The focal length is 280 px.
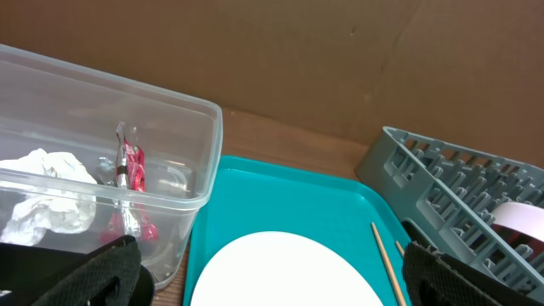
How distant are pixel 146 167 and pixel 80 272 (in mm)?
302

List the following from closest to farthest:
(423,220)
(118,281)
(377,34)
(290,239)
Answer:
(118,281)
(290,239)
(423,220)
(377,34)

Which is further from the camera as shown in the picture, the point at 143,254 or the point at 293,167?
the point at 293,167

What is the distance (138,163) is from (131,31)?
337 millimetres

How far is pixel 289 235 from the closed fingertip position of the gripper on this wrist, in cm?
23.1

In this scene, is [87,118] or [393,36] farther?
[393,36]

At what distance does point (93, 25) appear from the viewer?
0.50m

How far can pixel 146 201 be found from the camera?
0.18 meters

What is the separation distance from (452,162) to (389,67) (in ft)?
0.81

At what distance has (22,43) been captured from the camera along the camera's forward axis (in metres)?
0.51

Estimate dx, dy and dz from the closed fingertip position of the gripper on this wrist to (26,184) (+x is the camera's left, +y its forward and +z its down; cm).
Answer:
(14.7, 6.9, -1.5)

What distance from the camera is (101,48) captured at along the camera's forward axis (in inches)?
20.51

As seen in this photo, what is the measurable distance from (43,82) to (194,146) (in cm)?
17.2

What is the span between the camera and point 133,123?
1.085ft

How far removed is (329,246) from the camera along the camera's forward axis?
34.6 cm

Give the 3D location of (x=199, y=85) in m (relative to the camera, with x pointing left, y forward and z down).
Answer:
(0.153, 0.575, -0.143)

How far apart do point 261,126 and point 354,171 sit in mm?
211

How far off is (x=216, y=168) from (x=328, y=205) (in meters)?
0.24

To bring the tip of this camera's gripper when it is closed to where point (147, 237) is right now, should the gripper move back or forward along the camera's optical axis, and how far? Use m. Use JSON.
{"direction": "forward", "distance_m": 0.108}

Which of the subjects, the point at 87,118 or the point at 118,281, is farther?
the point at 87,118

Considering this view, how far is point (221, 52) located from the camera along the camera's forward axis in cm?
54.3

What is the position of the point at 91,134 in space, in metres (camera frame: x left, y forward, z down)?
(0.222, 0.335, -0.023)

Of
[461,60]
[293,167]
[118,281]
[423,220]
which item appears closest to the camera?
[118,281]

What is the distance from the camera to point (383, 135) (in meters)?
0.50

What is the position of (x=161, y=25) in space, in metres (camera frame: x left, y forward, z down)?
(0.207, 0.510, -0.238)

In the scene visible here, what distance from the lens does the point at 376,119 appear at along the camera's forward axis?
65.8cm

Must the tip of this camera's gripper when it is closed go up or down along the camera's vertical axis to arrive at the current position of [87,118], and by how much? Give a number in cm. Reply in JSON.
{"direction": "up", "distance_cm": 7.5}
